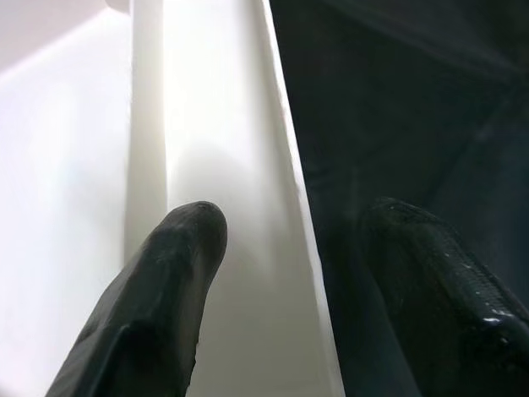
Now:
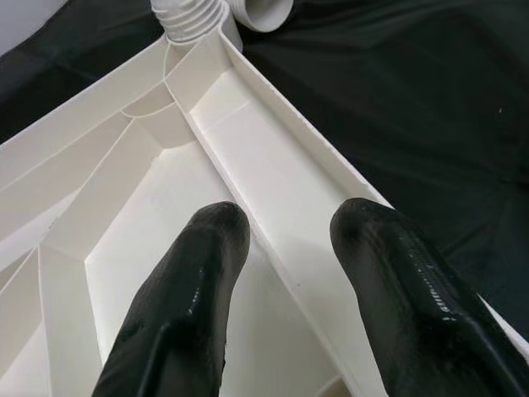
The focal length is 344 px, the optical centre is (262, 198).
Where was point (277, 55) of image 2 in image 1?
out of view
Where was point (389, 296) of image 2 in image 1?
on the gripper
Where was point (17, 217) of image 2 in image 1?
out of view
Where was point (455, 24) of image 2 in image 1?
out of view
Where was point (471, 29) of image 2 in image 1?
out of view
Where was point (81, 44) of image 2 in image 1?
out of view
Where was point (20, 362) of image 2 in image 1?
out of view
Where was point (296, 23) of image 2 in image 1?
out of view
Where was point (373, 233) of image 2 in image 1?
on the gripper
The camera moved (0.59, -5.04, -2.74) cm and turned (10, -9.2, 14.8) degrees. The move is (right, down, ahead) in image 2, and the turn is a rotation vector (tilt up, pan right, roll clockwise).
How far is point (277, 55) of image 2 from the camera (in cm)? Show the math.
In image 1: out of view, so can't triangulate
Estimated depth: about 23.7 cm
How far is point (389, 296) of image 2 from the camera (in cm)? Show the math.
In image 1: it moves with the camera, so can't triangulate
Estimated depth: about 6.4 cm
